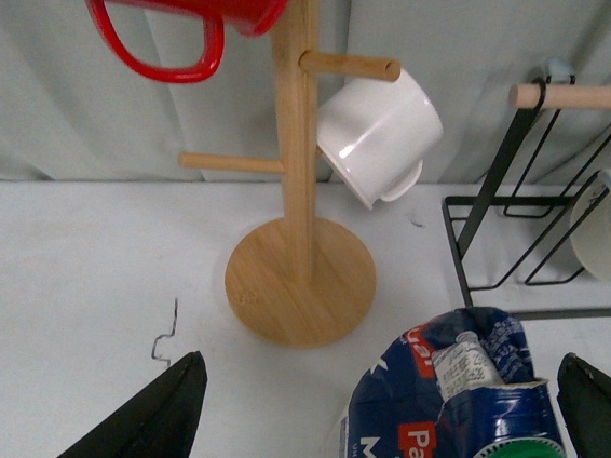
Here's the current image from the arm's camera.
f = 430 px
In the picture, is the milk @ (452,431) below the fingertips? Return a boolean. True.
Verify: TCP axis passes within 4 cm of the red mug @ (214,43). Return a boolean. False
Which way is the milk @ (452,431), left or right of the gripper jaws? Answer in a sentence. To line up with the milk @ (452,431), the gripper must shift right.
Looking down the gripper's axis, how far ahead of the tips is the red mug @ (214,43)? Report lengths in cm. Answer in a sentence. Measured along the approach axis, the fingertips are short of the red mug @ (214,43) by 10.2 cm.
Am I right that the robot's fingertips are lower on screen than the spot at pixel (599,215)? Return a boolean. True.
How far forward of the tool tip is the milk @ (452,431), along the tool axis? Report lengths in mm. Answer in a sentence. The gripper's remaining advance to be level with the milk @ (452,431) is 6 mm.
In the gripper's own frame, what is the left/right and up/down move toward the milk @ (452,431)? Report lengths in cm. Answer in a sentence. In the end effector's frame, pointing the fingers straight at the milk @ (452,431) calls for a shift of 2.5 cm right and 3.4 cm down.
